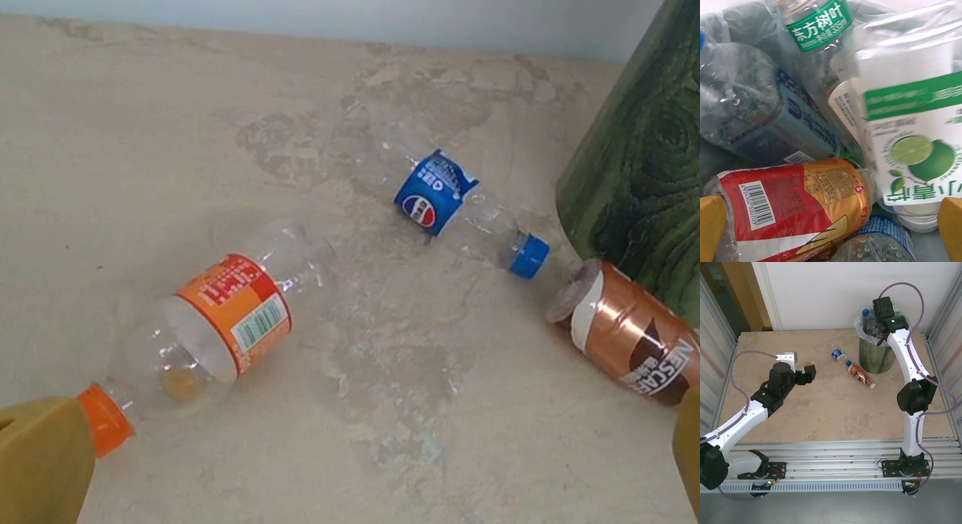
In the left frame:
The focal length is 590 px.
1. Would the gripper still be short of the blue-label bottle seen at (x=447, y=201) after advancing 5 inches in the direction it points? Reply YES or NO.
YES
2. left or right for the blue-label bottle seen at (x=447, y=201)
right
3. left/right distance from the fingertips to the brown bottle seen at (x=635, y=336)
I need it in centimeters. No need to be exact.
right: 16 centimeters
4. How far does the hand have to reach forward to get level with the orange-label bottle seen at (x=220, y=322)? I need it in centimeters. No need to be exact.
17 centimeters
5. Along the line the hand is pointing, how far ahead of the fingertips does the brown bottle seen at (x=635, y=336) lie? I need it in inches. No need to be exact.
9 inches
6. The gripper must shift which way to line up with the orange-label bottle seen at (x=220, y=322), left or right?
left
